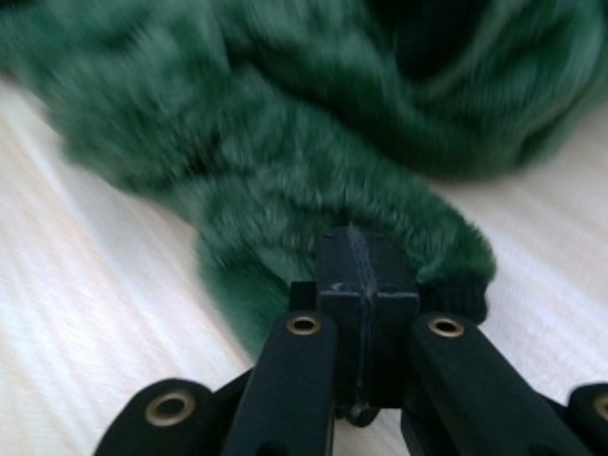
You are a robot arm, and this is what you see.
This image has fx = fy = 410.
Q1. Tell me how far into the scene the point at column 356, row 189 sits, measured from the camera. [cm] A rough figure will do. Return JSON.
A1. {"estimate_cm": 10}

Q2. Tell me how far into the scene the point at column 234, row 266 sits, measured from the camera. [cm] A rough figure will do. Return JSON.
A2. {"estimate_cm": 11}

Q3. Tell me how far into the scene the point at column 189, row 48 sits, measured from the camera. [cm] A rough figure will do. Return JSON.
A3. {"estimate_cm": 11}

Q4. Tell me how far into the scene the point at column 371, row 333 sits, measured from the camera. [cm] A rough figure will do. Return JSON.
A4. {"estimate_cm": 8}

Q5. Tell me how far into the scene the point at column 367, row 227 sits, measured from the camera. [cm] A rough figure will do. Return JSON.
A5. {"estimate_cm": 10}

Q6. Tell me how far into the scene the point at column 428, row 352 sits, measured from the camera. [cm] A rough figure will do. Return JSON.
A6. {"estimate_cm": 7}

